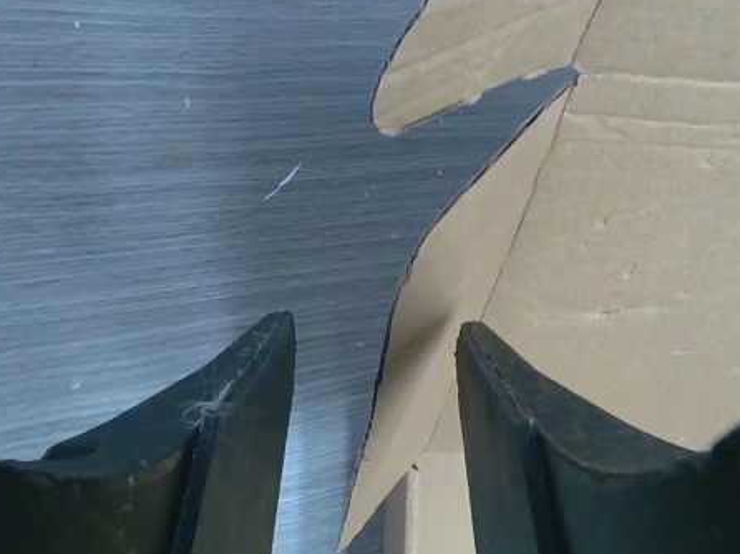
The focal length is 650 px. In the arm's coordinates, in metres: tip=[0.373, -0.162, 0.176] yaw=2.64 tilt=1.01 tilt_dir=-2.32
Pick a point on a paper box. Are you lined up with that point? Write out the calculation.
Paper box: pixel (686, 238)
Where the gripper would land if lowered vertically: (241, 313)
Gap right in the picture ~ 0.077 m
Gap up in the picture ~ 0.023 m
Picture right, in the arm's axes = (cos(yaw), sin(yaw)) = (cos(2.64), sin(2.64)) = (-0.877, 0.481)
Picture up, in the arm's axes = (-sin(yaw), cos(yaw)) = (-0.481, -0.877)
Move = gap right * picture right + gap up * picture up = 0.077 * (-0.877, 0.481) + 0.023 * (-0.481, -0.877) = (-0.079, 0.017) m
Goal = tip + move = (0.373, -0.162) + (-0.079, 0.017) = (0.294, -0.145) m
Distance to move = sqrt((-0.079)**2 + 0.017**2) = 0.081 m
Lined up (within 0.02 m)? 0.081 >= 0.02, so no
